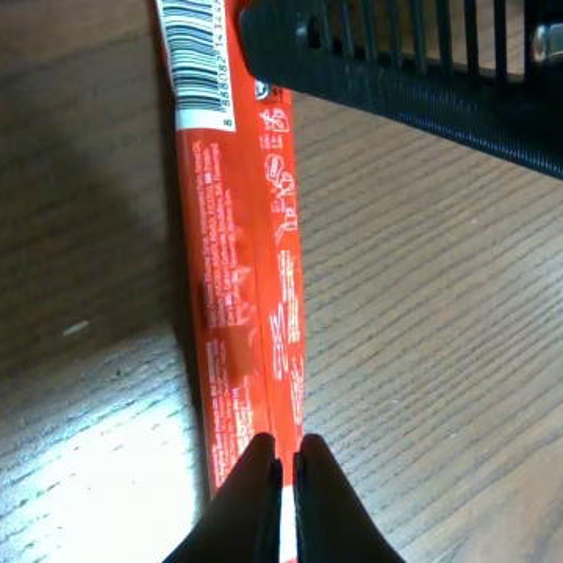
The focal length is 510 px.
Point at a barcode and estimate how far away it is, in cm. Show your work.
Position in the image: (200, 103)
Opposite edges: (171, 67), (229, 62)
Apparent size = sqrt((229 - 171)**2 + (67 - 62)**2) = 58 px
Physical size ~ 1.3 cm
Distance = focal length * physical size / apparent size = 510 * 1.3 / 58 = 11.4 cm
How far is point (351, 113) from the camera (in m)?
0.13
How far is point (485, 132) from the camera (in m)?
0.09
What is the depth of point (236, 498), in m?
0.07
